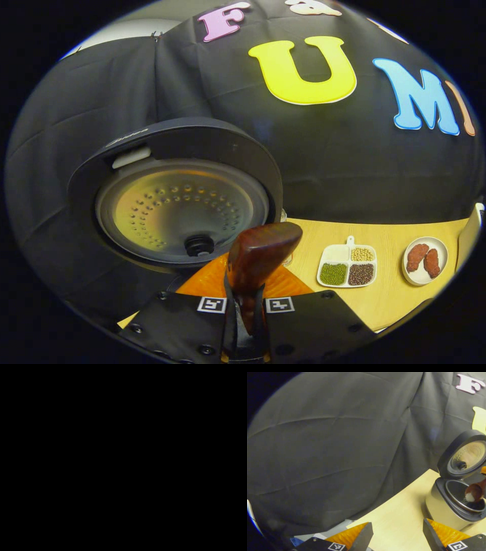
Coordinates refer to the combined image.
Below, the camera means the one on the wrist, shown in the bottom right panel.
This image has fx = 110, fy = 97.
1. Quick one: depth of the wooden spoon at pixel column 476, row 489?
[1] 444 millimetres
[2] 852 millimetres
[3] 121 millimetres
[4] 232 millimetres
4
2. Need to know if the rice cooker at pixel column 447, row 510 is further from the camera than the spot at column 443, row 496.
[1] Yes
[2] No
2
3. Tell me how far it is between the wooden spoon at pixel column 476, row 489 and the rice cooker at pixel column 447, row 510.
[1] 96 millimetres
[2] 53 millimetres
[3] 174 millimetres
3
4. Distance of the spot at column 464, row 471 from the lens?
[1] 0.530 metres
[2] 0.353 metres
2
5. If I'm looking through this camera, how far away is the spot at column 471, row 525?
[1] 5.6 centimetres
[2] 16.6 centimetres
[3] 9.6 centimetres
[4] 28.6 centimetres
2
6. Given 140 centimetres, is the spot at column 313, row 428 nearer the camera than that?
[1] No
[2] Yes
2
